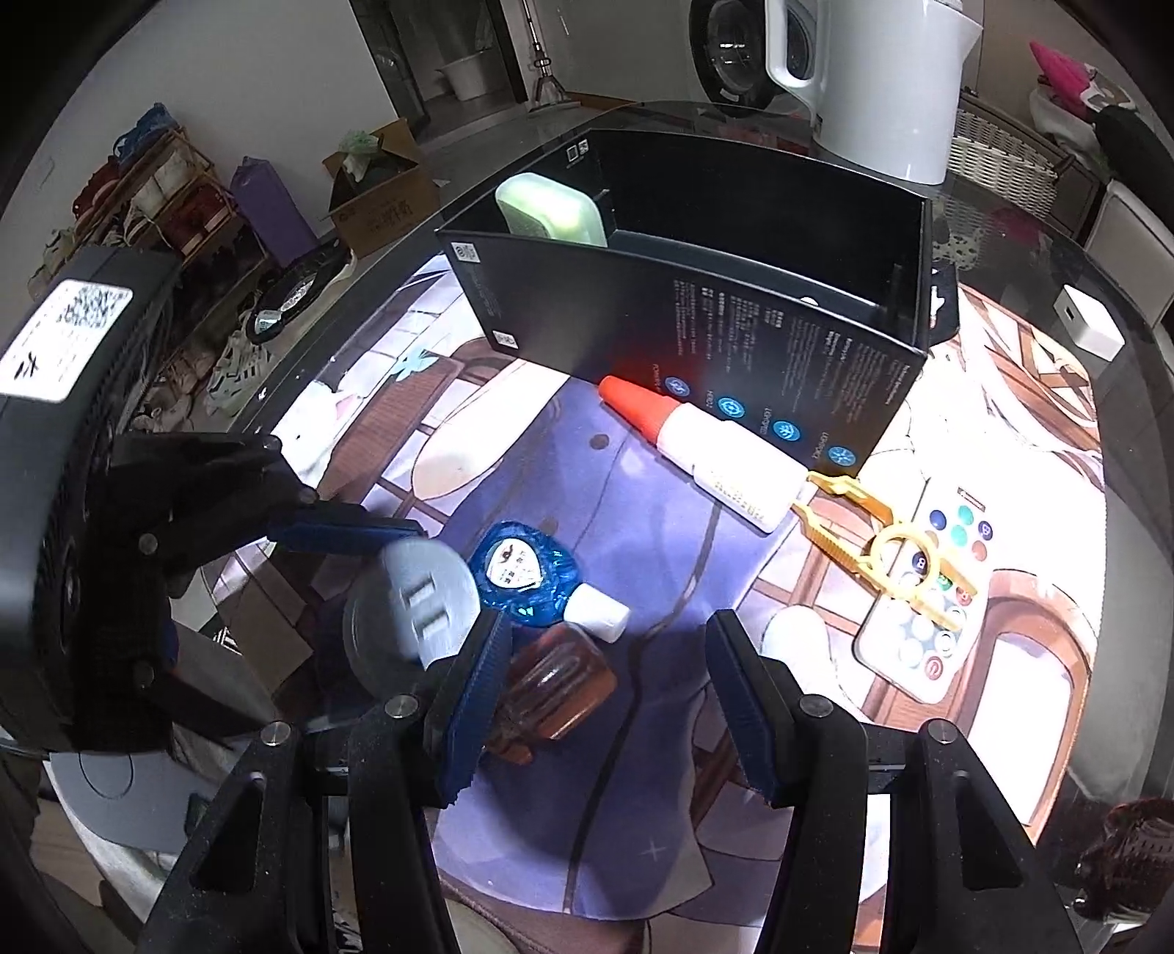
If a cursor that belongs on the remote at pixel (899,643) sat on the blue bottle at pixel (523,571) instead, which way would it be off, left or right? Left.
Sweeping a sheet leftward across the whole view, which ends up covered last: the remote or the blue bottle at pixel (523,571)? The blue bottle.
